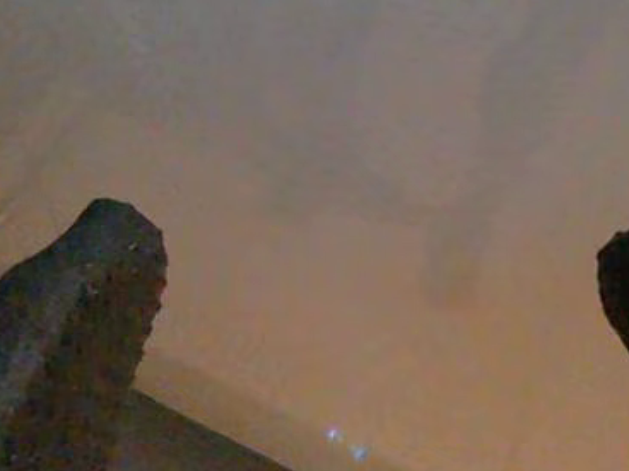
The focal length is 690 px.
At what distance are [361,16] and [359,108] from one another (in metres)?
0.046

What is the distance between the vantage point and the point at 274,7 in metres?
0.274

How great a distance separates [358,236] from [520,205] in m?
0.098

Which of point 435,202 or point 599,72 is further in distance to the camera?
point 435,202

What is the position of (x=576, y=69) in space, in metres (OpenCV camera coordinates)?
(0.091, -0.058, 0.231)

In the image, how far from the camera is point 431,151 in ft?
0.957

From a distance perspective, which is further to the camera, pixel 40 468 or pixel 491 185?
pixel 491 185

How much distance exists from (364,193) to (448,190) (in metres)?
0.046

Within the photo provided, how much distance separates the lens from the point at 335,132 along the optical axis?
1.024 ft

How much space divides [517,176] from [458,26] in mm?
72

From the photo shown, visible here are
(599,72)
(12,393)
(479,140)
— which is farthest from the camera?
(479,140)

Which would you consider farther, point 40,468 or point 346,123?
point 346,123

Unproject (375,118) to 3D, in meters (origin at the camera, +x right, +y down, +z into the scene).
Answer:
(0.026, -0.051, 0.294)

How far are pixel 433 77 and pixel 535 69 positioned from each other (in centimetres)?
4.1

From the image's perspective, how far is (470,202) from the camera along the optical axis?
0.304 metres

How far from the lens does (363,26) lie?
0.855 ft

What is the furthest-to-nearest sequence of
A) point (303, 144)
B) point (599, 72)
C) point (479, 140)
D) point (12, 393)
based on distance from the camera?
point (303, 144)
point (479, 140)
point (599, 72)
point (12, 393)

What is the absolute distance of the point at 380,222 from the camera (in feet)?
1.133

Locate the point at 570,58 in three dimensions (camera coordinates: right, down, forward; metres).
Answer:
(0.088, -0.061, 0.230)

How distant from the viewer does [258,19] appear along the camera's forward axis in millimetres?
283

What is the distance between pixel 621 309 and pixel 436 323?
29.2cm

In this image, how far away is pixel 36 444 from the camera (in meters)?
0.068

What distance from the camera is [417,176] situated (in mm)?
308
